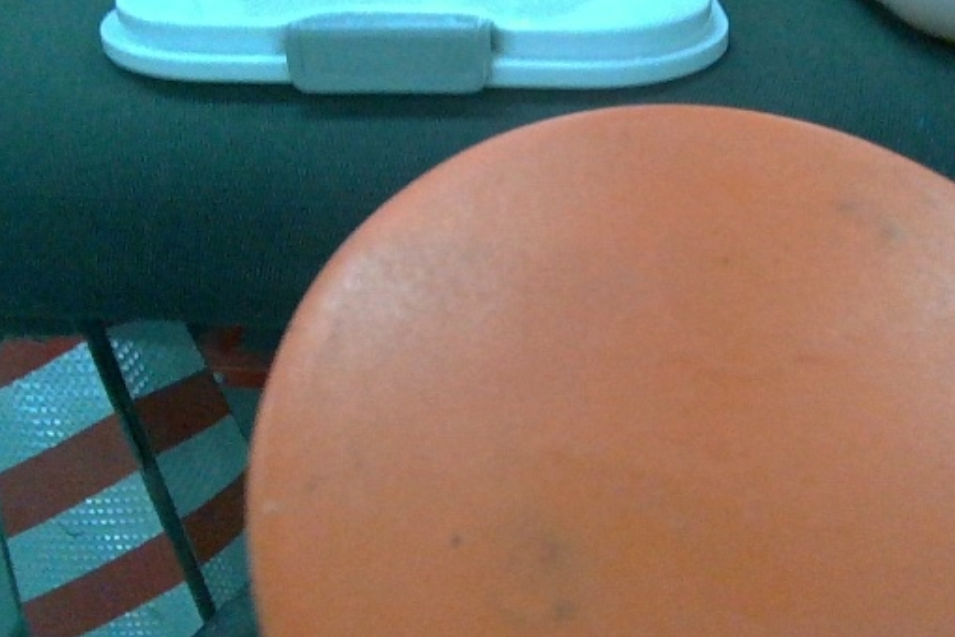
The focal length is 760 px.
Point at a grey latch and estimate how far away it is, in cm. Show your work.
Location: (349, 53)
Edge pixels: (287, 52), (491, 52)
Apparent size = 491 - 287 = 204 px
Actual size ~ 6.7 cm
Distance from the camera = focal length * actual size / apparent size = 760 * 6.7 / 204 = 25.0 cm
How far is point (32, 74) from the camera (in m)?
0.265
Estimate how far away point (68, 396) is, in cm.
60.5
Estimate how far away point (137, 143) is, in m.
0.240
